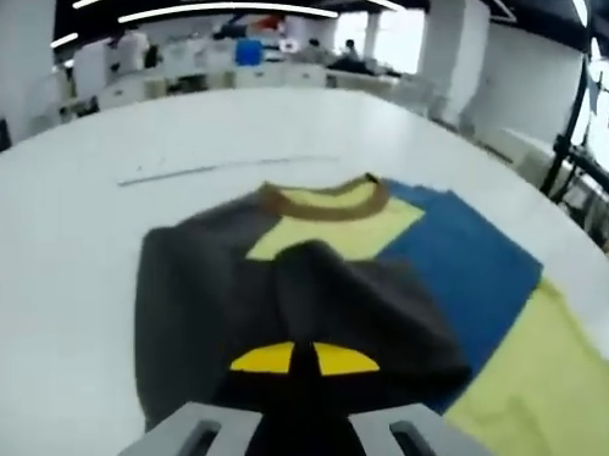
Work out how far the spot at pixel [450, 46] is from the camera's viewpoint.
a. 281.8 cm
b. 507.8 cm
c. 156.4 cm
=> a
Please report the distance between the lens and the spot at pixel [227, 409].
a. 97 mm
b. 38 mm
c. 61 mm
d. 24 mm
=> c
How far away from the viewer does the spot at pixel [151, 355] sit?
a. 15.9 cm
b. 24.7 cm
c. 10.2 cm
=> c
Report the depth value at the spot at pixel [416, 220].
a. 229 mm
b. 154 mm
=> a
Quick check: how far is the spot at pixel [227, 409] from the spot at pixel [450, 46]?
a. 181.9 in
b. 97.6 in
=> a
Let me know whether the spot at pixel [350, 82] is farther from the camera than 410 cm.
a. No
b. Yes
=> a
